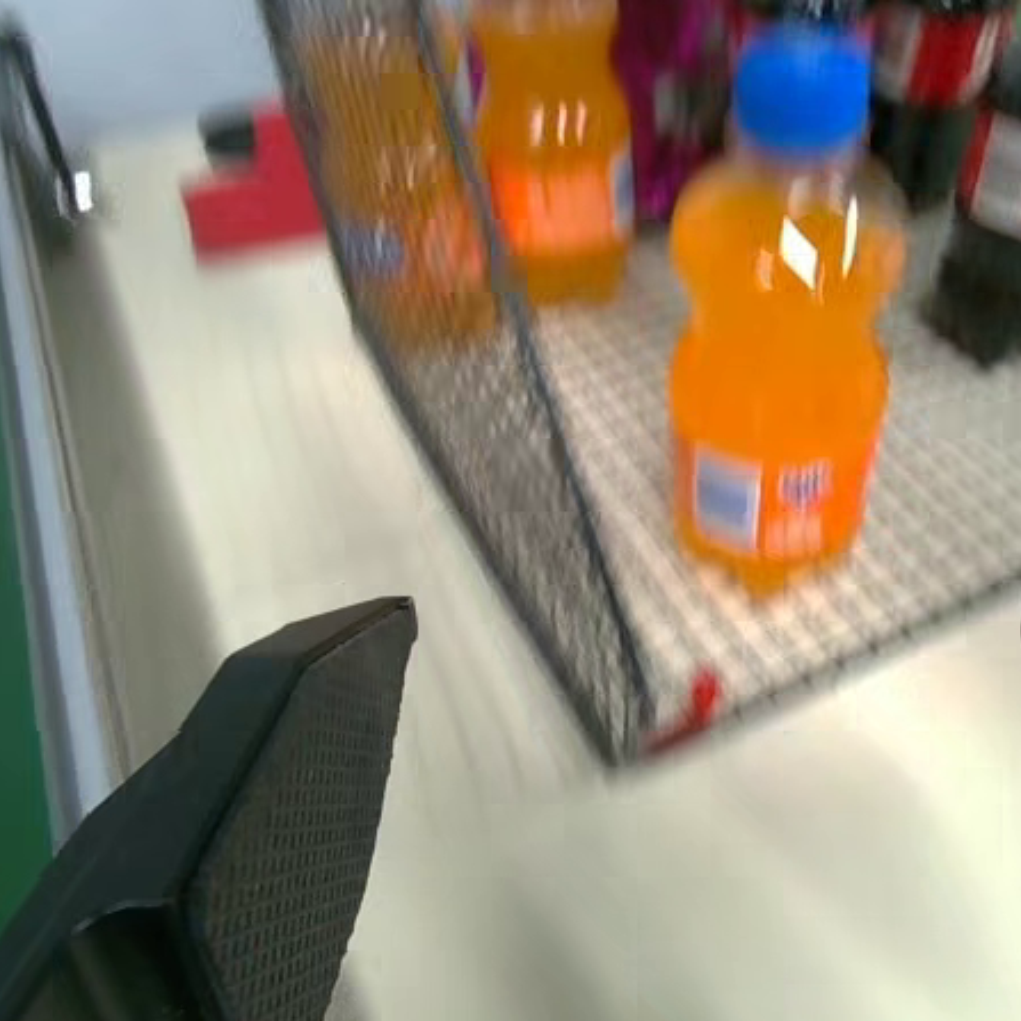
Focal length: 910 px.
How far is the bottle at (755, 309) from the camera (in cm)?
23.8
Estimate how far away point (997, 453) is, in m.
0.35
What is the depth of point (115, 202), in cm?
48.2
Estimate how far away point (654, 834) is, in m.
0.25
